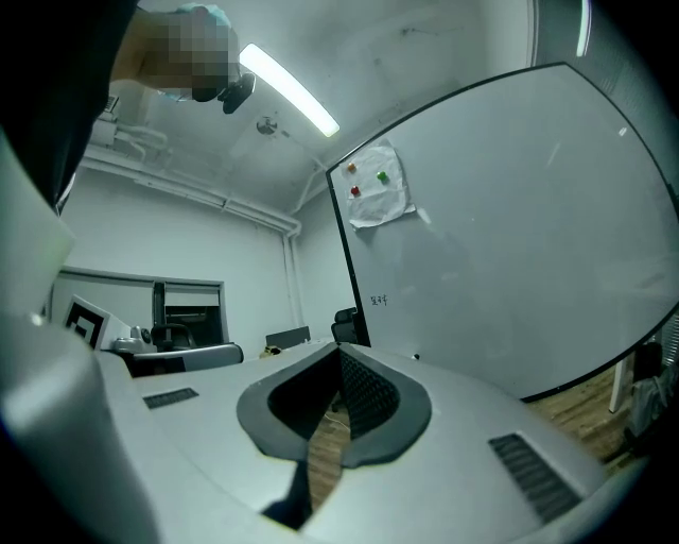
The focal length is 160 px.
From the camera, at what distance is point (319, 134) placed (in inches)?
79.73

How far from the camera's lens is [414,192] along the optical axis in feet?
1.291

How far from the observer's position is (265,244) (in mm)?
2628

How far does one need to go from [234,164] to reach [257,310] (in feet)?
7.672

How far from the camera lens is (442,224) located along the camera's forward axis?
1.142 ft

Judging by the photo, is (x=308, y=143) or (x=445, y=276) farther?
(x=308, y=143)

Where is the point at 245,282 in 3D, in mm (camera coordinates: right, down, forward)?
(-1376, 189, 2140)

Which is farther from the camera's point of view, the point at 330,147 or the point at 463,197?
the point at 330,147

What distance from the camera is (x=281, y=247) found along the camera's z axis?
290.1cm

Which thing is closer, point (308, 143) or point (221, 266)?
point (221, 266)

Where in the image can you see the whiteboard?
(499, 267)

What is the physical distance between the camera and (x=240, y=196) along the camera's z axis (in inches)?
80.03

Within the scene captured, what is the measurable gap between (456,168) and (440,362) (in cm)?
49.3

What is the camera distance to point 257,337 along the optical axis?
197.6cm

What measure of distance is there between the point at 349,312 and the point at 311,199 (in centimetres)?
236.8

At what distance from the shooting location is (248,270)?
88.22 inches

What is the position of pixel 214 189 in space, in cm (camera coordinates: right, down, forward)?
(-169.3, -107.4, 171.7)

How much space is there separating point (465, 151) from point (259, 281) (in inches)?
102.98
